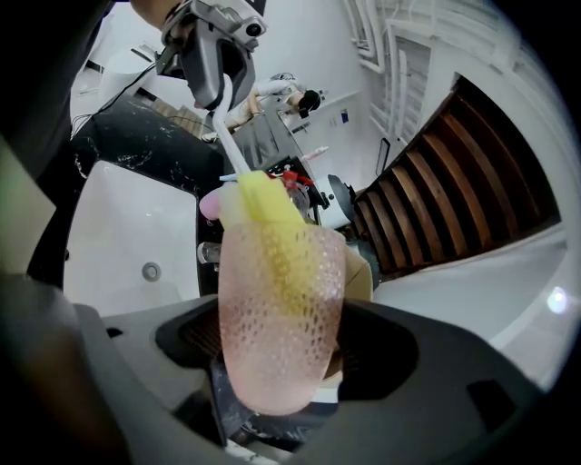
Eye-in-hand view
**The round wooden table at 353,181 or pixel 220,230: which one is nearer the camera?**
not found

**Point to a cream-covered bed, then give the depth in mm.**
not in the image

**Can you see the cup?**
yes

